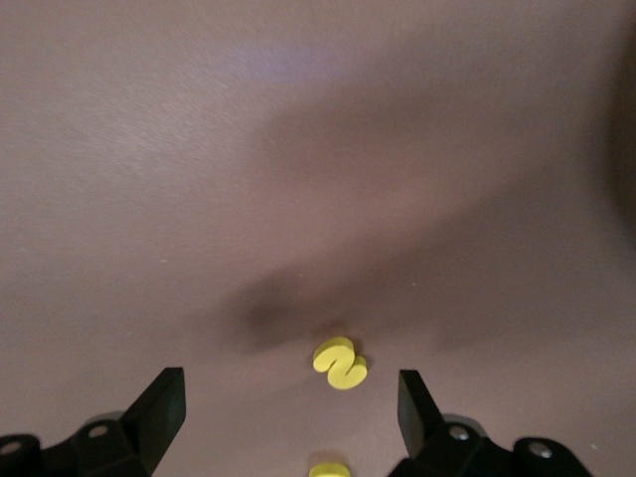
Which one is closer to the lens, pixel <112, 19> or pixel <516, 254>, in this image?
pixel <112, 19>
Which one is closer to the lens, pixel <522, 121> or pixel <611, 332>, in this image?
pixel <522, 121>
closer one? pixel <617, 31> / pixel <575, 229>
pixel <617, 31>
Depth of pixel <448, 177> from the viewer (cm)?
about 15.8 centimeters
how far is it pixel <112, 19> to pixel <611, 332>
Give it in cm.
about 25.2 centimeters
